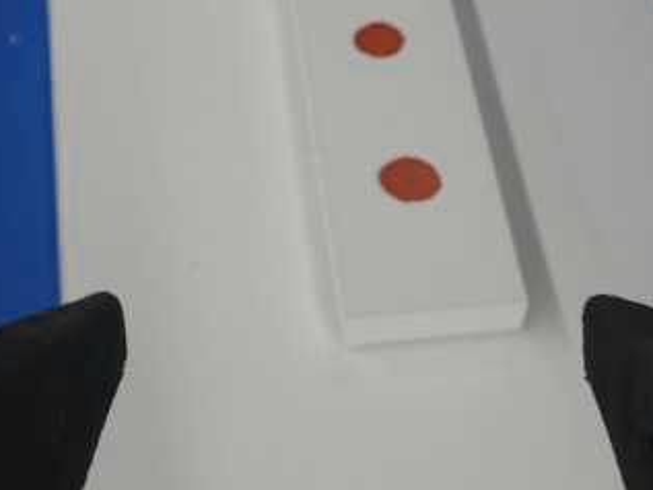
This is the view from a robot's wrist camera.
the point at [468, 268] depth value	399 millimeters
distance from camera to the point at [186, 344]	402 millimeters
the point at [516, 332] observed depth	406 millimeters
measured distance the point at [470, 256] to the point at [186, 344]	89 millimeters
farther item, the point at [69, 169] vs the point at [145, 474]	the point at [69, 169]
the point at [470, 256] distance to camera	401 millimeters
